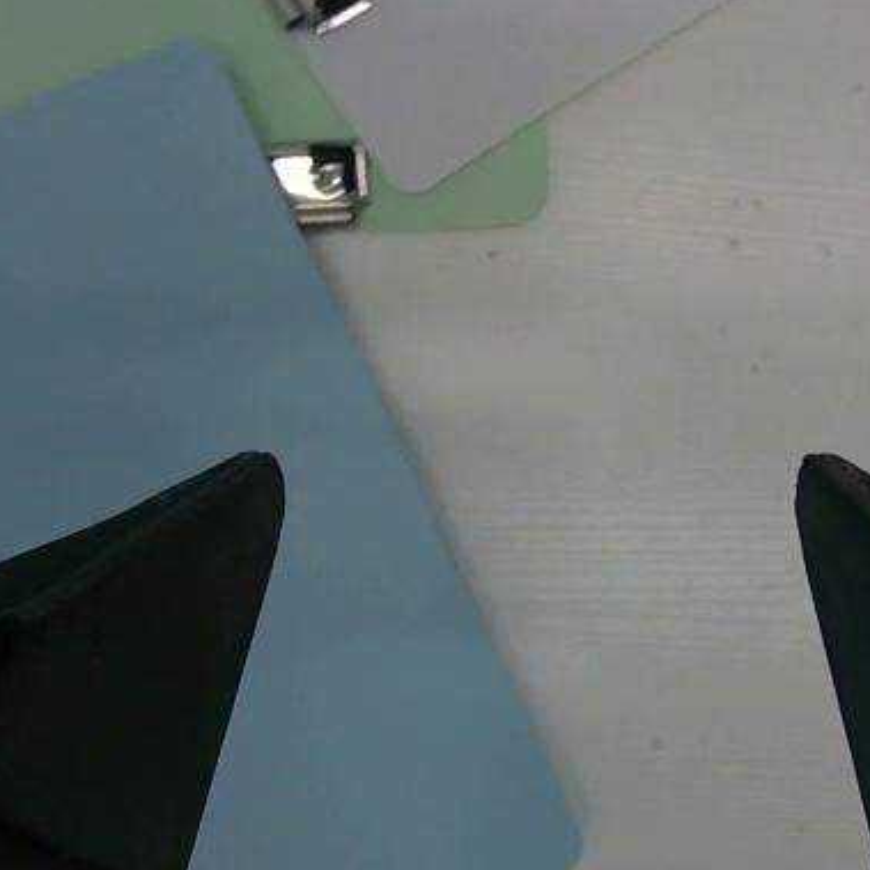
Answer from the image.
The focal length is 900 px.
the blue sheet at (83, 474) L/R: left
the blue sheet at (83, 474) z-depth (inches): 11.5
